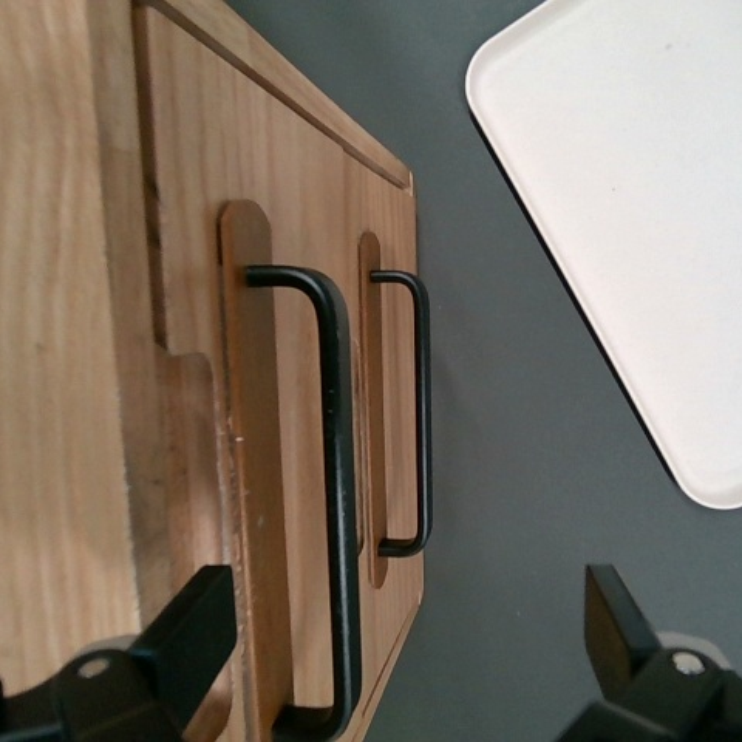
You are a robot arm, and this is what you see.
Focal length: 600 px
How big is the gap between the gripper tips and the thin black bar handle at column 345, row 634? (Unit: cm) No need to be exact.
6
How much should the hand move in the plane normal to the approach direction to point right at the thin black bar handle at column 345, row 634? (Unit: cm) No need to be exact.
2 to the left; 4 down
